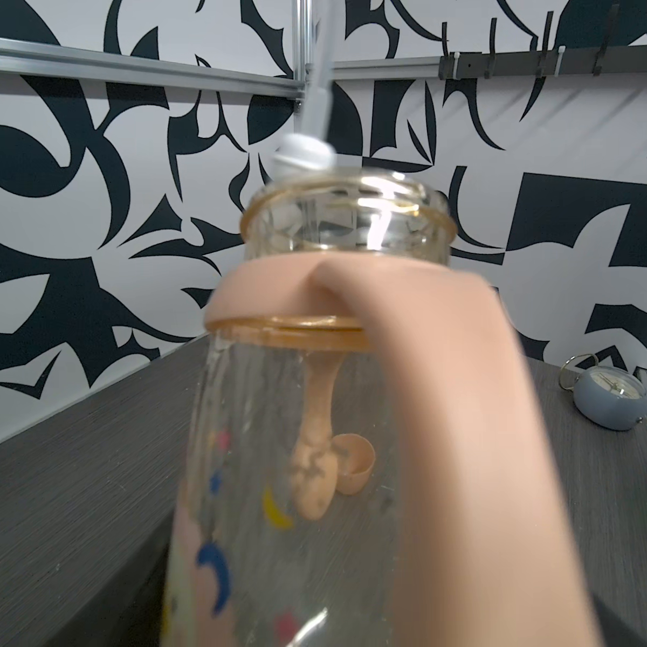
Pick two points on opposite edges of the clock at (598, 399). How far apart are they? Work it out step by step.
Real size ~ 8.5 cm
Edges: (589, 418), (616, 367)
Size in the image = sqrt((616 - 589)**2 + (418 - 367)**2) = 58 px
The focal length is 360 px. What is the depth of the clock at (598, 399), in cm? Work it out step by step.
Depth = focal length * real size / size in the image = 360 * 8.5 / 58 = 52.8 cm
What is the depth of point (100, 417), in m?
0.503
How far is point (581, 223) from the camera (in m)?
0.623
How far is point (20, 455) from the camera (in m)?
0.441
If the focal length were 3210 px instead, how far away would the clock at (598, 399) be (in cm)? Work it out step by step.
Depth = focal length * real size / size in the image = 3210 * 8.5 / 58 = 470.4 cm
